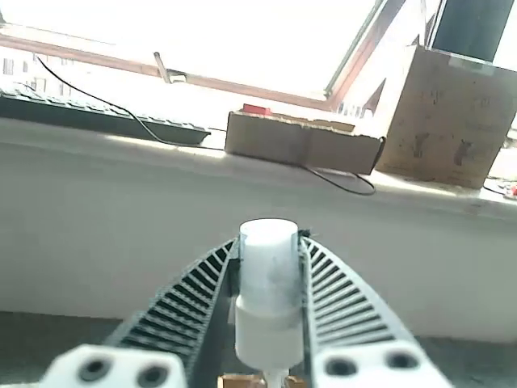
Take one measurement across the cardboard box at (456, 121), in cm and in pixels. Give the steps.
True size ≈ 18.0 cm
Opposite edges: (379, 103), (505, 133)
Size in the image = √((505 - 379)² + (133 - 103)²) = 130 px
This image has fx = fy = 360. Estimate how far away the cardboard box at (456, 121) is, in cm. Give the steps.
Depth = focal length × true size / size in the image = 360 × 18.0 / 130 = 49.8 cm
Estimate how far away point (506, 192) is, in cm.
55.6
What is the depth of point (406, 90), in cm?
49.4
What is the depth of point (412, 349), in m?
0.077
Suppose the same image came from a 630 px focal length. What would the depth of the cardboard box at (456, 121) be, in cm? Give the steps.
Depth = focal length × true size / size in the image = 630 × 18.0 / 130 = 87.2 cm
